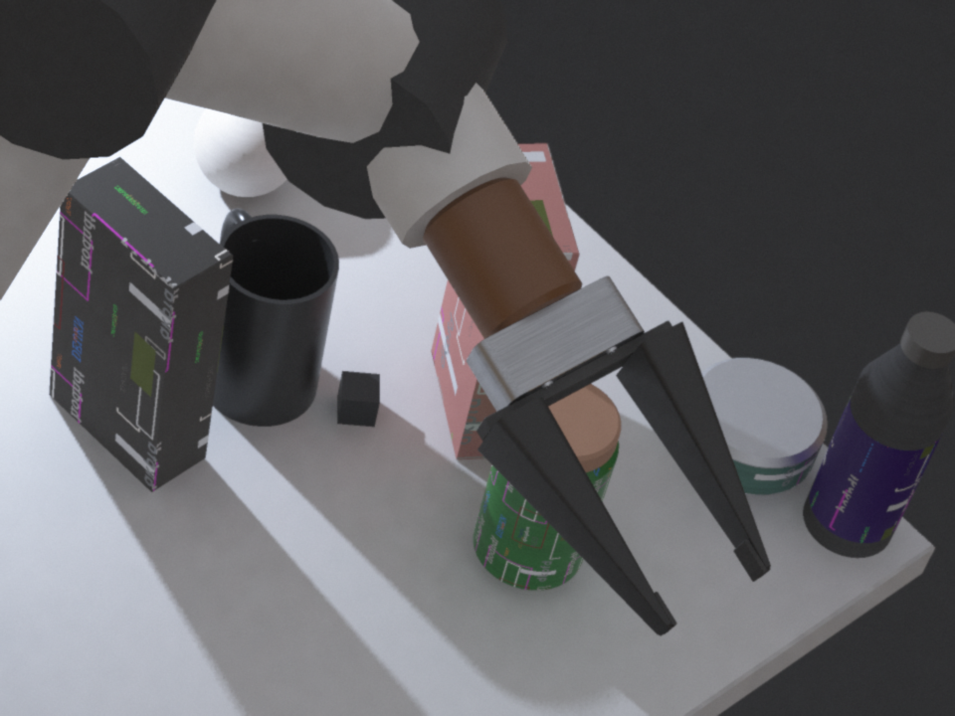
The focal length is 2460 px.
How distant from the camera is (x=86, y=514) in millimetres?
1374

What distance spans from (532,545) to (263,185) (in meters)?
0.318

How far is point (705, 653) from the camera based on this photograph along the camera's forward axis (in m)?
1.382

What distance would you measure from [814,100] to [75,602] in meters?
1.878

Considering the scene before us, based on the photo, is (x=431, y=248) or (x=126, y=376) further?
(x=126, y=376)

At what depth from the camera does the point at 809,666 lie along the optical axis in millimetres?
2468

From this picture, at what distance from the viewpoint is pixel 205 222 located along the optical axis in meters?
1.537

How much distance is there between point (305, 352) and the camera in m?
1.399

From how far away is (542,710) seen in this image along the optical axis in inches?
52.69

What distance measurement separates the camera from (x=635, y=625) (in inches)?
54.60

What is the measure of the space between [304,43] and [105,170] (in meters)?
0.364

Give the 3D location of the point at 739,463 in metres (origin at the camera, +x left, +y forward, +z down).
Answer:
(-0.154, 1.441, 0.062)

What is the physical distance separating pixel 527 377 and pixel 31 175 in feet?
0.780

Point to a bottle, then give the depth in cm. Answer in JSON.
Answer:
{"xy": [883, 442], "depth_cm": 136.9}

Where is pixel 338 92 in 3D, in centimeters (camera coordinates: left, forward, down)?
(5.7, 101.0, -10.9)

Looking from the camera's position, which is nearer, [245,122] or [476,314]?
[476,314]

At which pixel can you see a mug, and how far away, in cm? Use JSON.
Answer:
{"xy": [274, 331], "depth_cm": 137.4}

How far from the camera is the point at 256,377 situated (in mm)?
1403

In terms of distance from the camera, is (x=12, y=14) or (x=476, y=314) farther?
(x=476, y=314)
